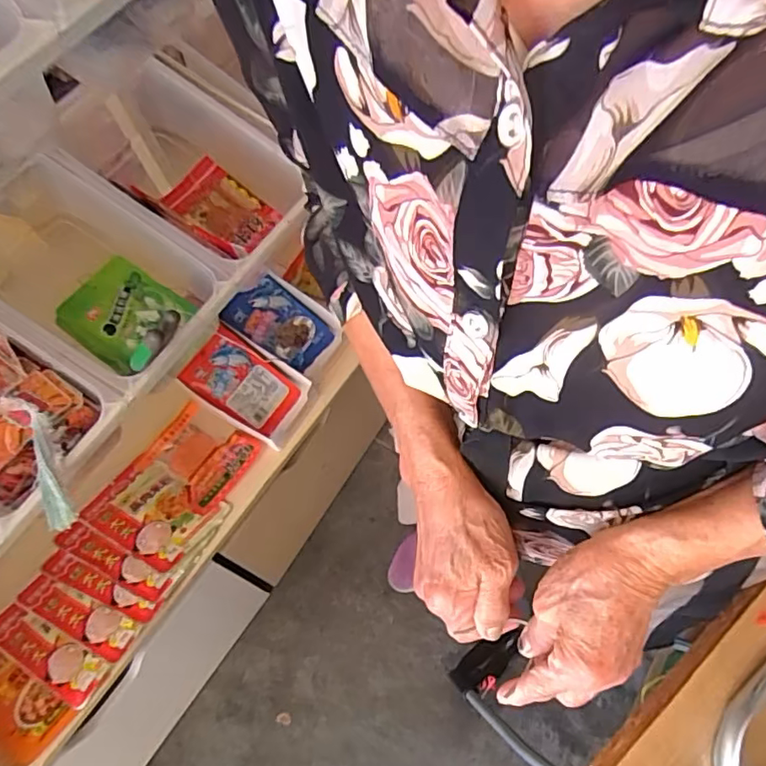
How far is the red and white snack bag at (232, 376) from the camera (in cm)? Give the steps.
Endpoints: (197, 352), (289, 417)
Actual size ≈ 19.1 cm
Apparent size = √((289 − 197)² + (417 − 352)²) = 113 px
Focal length ≈ 570 px
Depth = focal length × actual size / apparent size = 570 × 19.1 / 113 = 96.3 cm
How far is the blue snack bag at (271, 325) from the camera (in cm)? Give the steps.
Endpoints: (237, 291), (326, 353)
Actual size ≈ 19.1 cm
Apparent size = √((326 − 237)² + (353 − 291)²) = 108 px
Depth = focal length × actual size / apparent size = 570 × 19.1 / 108 = 100.8 cm
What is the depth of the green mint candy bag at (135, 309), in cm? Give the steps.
Endpoints: (85, 280), (166, 347)
Actual size ≈ 14.6 cm
Apparent size = √((166 − 85)² + (347 − 280)²) = 105 px
Depth = focal length × actual size / apparent size = 570 × 14.6 / 105 = 79.3 cm
